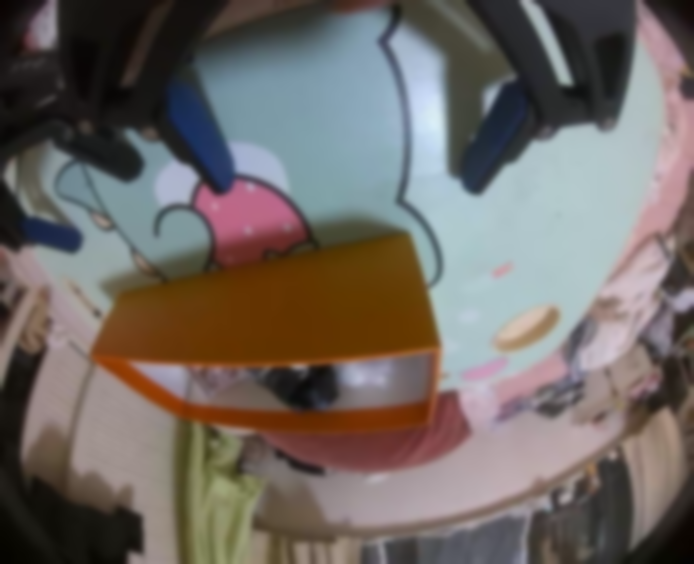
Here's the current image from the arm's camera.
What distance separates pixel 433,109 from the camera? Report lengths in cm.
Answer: 9.6
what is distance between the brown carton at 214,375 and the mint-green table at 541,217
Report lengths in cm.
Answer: 28.7
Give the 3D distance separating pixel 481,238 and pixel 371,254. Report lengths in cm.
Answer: 7.1
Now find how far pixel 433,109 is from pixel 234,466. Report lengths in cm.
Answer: 126.6
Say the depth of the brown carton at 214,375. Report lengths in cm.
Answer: 21.0
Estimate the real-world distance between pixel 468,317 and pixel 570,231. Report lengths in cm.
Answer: 10.9
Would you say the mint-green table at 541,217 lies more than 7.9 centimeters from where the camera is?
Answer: yep
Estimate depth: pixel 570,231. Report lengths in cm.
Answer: 14.2
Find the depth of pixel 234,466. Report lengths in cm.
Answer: 82.5
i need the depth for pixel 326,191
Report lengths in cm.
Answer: 12.3
